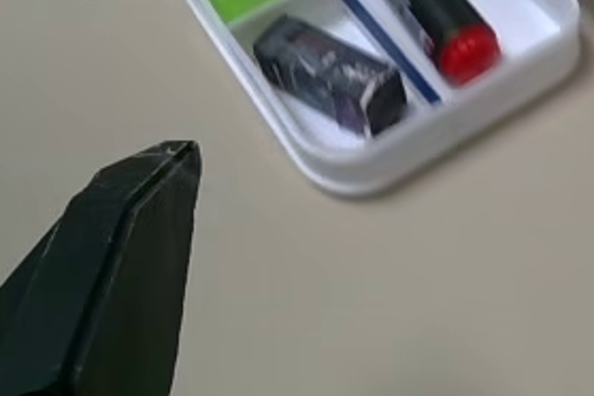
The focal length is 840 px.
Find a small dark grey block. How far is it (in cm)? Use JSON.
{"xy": [328, 73], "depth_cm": 21.7}
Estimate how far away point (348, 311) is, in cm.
19.6
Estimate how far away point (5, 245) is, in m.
0.220
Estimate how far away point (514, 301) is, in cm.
19.2
